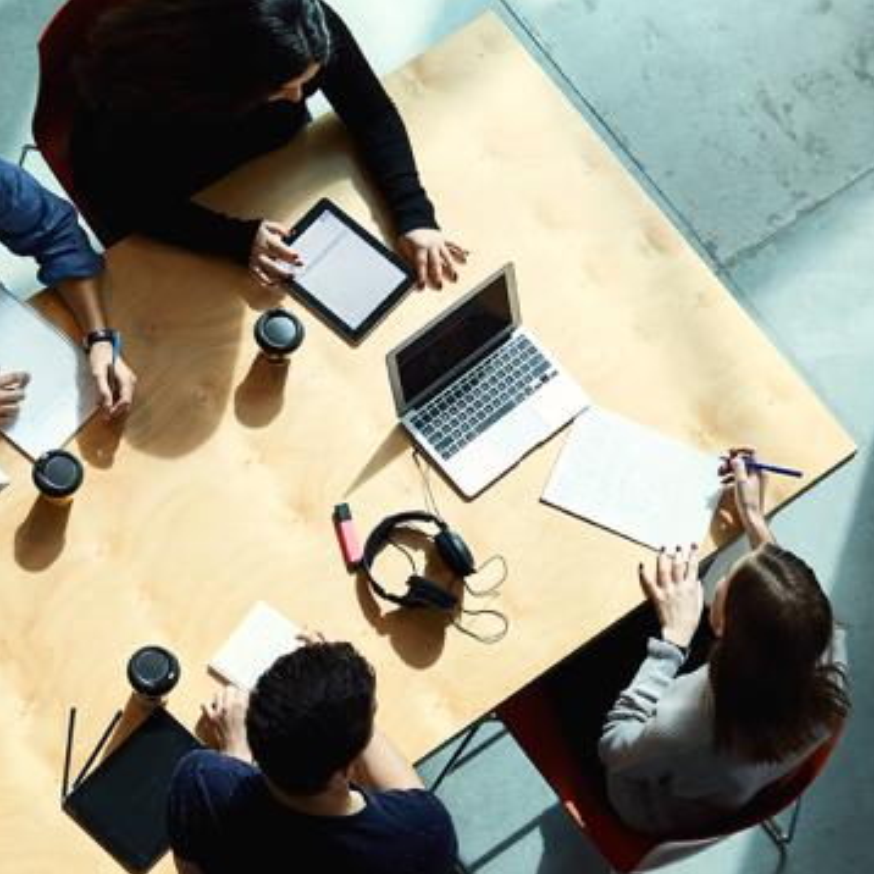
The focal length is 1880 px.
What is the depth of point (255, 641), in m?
3.12
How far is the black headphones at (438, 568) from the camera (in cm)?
315.8
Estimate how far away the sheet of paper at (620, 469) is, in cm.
327.9
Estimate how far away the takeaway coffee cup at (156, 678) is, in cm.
305.7
